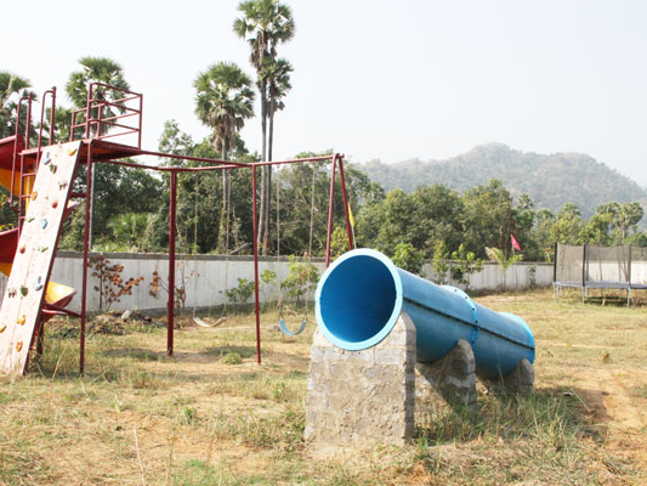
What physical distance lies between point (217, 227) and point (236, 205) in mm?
1620

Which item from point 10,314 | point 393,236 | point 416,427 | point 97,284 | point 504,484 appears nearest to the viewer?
point 504,484

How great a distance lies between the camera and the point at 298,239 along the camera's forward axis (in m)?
29.6

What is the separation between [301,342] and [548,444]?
22.8 ft

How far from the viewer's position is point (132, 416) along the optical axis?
17.7ft

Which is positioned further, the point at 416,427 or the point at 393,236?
the point at 393,236

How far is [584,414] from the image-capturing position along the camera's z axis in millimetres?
6128

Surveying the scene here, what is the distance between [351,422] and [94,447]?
194 centimetres

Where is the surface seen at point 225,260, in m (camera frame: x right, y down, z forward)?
(-2.69, 0.48, 16.57)

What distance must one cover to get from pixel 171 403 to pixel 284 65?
23.1m

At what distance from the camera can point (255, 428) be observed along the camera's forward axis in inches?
196

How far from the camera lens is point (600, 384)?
765 cm

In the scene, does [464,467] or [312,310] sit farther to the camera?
[312,310]

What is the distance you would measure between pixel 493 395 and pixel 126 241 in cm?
1650

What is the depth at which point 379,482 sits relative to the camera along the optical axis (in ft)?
12.7

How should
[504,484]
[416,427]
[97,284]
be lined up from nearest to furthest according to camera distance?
1. [504,484]
2. [416,427]
3. [97,284]

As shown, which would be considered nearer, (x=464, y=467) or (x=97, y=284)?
(x=464, y=467)

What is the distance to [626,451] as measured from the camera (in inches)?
192

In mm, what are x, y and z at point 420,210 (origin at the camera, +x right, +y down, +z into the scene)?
(5302, -1756, 32953)

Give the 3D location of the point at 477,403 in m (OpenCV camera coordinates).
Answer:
(1.55, 1.62, 6.06)

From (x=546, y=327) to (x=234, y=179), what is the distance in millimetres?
18289

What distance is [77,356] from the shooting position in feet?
26.2

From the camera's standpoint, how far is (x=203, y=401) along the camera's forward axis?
611 centimetres
